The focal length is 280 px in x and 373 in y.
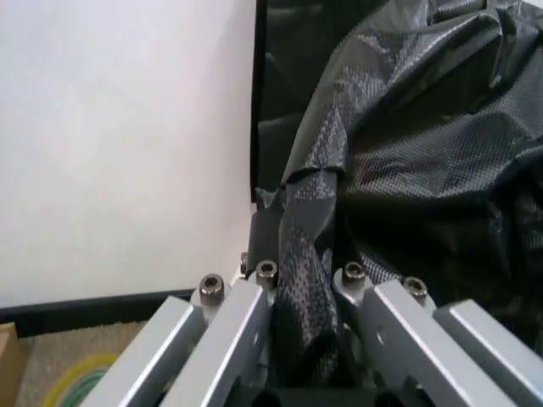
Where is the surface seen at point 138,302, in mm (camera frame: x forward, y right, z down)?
(490, -240, 131)

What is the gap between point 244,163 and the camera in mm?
427

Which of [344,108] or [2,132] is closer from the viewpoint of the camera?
[344,108]

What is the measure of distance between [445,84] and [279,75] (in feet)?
0.77

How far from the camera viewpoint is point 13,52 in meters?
0.30

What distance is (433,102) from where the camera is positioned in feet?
0.41

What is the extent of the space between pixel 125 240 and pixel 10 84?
20.3 centimetres

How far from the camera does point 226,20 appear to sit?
33.8cm

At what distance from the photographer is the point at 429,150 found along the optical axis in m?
0.13

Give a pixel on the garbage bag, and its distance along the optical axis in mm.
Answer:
[408,144], 126 mm

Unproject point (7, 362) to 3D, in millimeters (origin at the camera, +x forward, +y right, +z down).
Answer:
(397, -388, 173)

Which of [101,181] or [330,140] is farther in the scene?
[101,181]

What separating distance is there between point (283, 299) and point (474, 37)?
0.12 metres

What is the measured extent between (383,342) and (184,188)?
38.4 cm

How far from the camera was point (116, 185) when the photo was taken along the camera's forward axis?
39.5 cm

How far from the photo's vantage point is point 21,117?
332mm

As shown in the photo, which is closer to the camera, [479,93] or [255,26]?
[479,93]

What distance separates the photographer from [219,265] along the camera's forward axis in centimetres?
50.3
